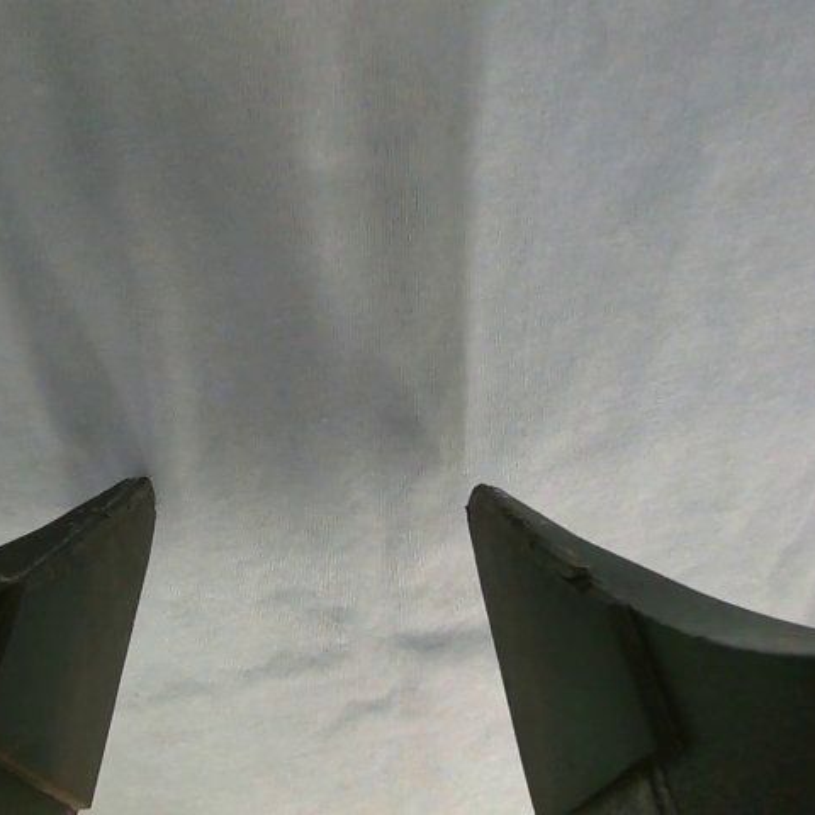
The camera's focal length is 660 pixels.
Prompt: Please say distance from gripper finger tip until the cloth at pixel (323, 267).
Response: 2.0 in

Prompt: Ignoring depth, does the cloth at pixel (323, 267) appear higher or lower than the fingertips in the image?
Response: higher

